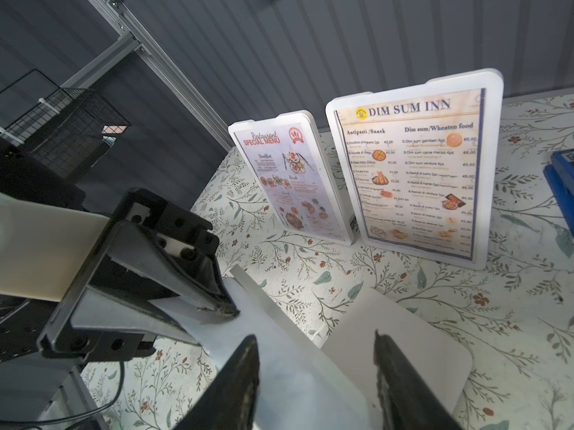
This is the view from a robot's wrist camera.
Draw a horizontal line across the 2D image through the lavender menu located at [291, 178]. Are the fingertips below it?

Yes.

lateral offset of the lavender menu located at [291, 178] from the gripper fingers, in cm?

4.8 cm to the left, roughly.

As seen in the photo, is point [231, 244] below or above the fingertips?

In the photo, point [231, 244] is above the fingertips.

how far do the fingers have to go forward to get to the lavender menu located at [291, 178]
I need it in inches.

Estimated 11.7 in.

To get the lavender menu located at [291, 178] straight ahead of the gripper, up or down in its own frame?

Move the gripper down.

